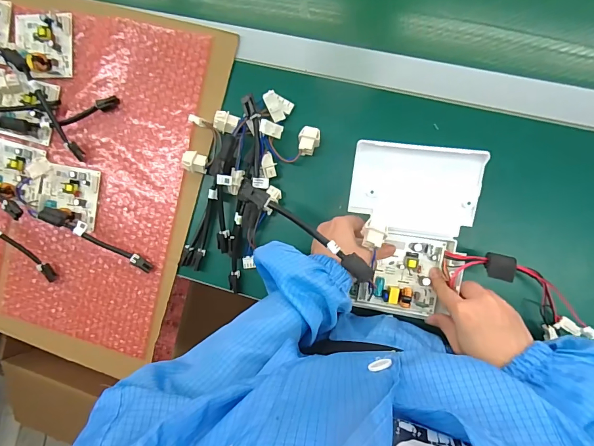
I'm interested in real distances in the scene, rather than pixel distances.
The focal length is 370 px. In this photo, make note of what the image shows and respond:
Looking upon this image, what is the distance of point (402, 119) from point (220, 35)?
10.14 inches

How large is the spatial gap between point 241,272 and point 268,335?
16.5cm

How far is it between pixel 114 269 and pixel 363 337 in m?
0.357

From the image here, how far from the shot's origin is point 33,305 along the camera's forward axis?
0.524 meters

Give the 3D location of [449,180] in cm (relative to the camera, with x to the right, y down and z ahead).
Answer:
(16.0, -4.2, 39.4)

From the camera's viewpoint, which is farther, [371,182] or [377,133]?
[377,133]

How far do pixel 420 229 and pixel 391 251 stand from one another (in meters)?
0.044

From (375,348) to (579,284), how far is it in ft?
0.850

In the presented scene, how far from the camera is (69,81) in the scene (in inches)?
21.26

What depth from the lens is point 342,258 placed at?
368 millimetres

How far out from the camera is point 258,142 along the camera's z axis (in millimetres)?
454

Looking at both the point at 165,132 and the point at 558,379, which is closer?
the point at 558,379

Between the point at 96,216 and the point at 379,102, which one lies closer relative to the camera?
the point at 379,102

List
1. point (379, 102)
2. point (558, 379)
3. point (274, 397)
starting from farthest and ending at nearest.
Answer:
point (379, 102)
point (558, 379)
point (274, 397)

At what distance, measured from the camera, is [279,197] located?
47.1 centimetres

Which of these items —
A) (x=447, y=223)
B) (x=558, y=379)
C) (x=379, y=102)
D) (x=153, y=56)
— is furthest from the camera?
(x=153, y=56)

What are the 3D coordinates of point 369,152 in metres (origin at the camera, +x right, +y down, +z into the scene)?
(0.076, -0.073, 0.401)

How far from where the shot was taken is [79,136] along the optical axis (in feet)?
1.739

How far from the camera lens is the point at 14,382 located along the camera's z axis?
110.3 cm

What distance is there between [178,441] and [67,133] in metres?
0.472

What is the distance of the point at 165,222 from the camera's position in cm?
50.2

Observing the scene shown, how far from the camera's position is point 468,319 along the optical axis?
34.5cm

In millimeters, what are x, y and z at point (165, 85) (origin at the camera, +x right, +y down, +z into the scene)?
(-178, -183, 511)
